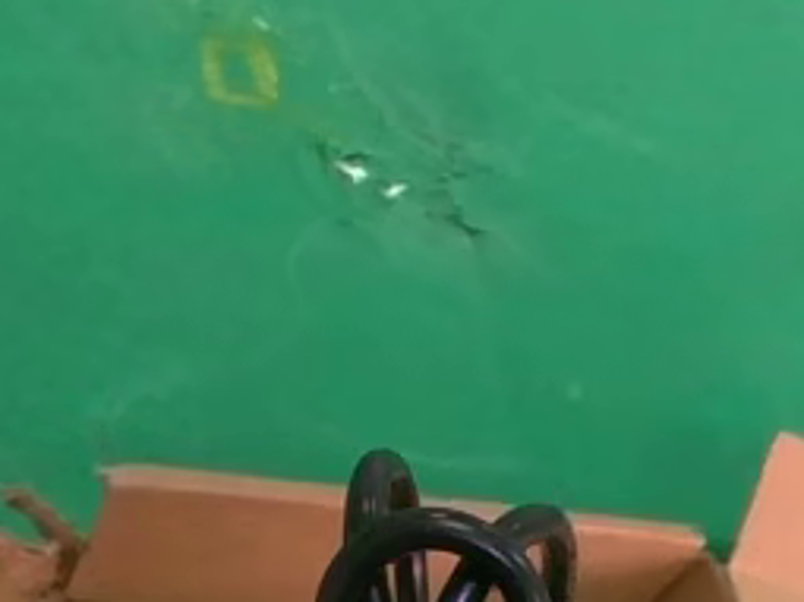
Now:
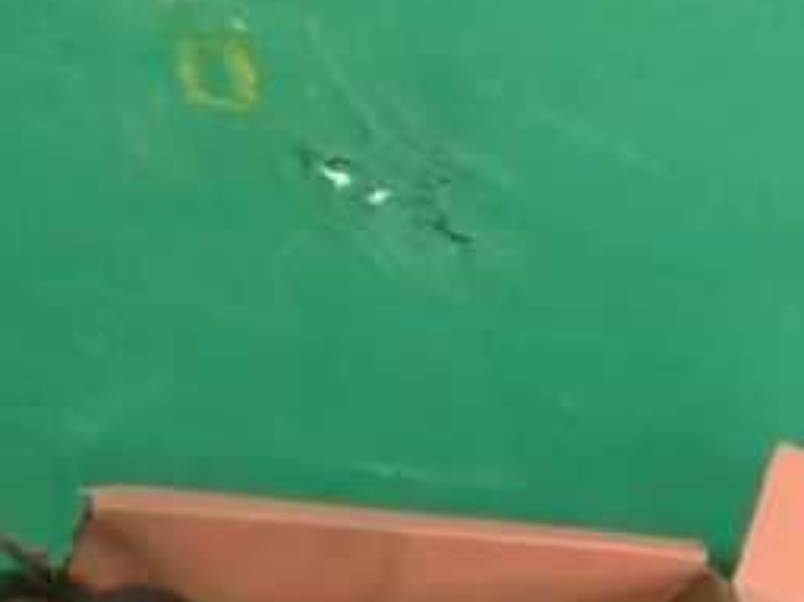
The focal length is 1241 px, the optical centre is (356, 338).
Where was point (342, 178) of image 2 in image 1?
[359, 172]
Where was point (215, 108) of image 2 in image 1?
[237, 105]
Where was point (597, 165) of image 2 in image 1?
[614, 159]
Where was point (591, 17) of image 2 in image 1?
[612, 12]
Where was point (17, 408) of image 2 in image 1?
[41, 394]
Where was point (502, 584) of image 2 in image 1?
hidden
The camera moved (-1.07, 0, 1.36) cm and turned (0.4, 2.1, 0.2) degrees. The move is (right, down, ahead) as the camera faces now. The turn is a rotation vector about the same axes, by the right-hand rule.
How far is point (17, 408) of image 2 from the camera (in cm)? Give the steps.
Match in image 1: (41, 394)
Lens distortion: small
With the camera's turn undone = (41, 394) rotated by (-0.4, -2.1, -0.2) degrees = (-8, 404)
Shift in x = -8 - 17 = -25 px
Pixels from centre = -8 - 356 = -364 px
Depth = (focal length * move right - pixels from centre * move ahead) / shift = (1241 * (-1.07) - (-364) * 1.36) / (-25) = (-1327.87 - (-495.04)) / (-25) = -832.83 / (-25) = 33.3 cm
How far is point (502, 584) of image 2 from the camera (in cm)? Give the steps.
Match in image 1: hidden, so can't triangulate
Estimated depth: about 32.9 cm
